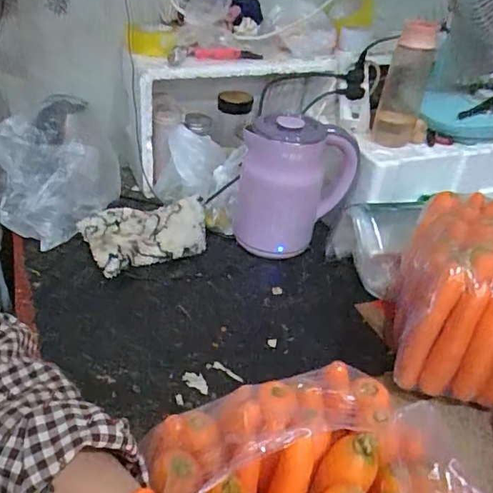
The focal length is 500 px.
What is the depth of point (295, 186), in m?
0.869
